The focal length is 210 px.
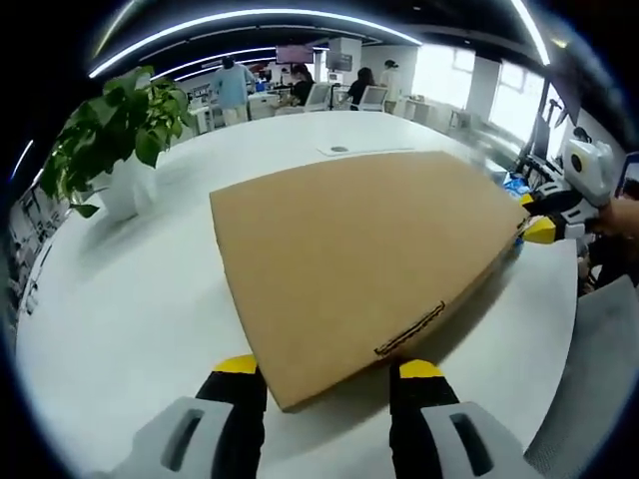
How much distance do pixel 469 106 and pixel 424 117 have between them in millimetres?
1096

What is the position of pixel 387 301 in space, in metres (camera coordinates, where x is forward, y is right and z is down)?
(0.088, 0.026, 0.018)

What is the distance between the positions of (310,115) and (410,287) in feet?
3.13

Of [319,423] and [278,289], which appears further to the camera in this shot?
[319,423]

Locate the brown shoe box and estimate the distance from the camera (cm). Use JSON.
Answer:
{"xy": [364, 249], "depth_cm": 10.6}

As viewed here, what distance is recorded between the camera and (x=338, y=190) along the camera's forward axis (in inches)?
5.53

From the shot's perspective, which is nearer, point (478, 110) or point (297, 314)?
point (297, 314)

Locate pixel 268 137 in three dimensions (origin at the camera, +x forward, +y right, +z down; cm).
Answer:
(52.8, -18.2, -36.5)

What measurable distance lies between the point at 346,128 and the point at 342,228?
655 mm

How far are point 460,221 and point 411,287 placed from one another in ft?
0.26

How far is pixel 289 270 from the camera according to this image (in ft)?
0.31

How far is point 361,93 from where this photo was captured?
2.14m

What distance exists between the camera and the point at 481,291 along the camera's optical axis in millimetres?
197

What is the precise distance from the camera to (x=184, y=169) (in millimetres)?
408

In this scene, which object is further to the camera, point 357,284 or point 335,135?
point 335,135

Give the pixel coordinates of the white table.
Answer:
[130,299]

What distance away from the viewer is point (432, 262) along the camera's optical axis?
10.4 cm

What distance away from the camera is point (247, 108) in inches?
80.17

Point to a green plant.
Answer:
(115, 135)

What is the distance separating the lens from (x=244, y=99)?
1.80 meters
